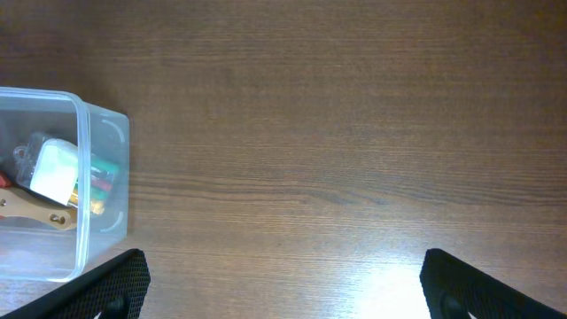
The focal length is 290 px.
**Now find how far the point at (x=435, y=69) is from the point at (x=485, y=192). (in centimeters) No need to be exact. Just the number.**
16

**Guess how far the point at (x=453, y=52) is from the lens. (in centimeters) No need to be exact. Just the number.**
35

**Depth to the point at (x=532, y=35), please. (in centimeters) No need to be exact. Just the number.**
34

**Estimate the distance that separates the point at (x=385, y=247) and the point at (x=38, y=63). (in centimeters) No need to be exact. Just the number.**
51

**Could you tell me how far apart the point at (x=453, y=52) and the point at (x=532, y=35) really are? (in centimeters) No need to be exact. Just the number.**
9

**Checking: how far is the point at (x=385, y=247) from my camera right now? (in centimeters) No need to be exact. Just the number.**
36

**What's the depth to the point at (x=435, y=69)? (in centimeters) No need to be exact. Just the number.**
35

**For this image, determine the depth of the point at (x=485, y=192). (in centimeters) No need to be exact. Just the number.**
35

